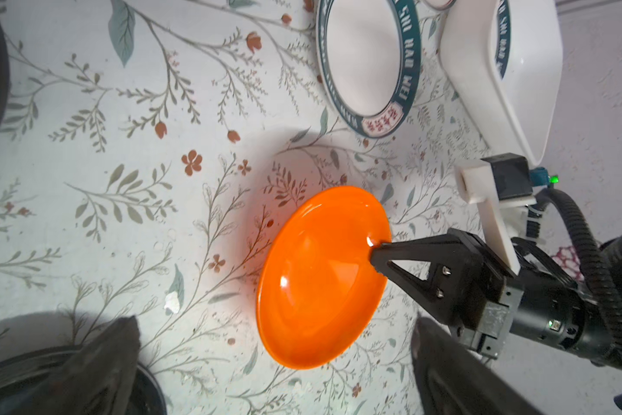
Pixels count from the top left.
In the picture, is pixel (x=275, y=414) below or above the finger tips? below
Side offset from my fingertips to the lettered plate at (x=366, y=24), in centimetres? 11 centimetres to the right
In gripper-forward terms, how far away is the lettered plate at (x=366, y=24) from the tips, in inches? ~12 inches
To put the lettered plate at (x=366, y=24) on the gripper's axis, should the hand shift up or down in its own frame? up
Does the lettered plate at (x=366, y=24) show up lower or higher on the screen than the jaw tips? higher
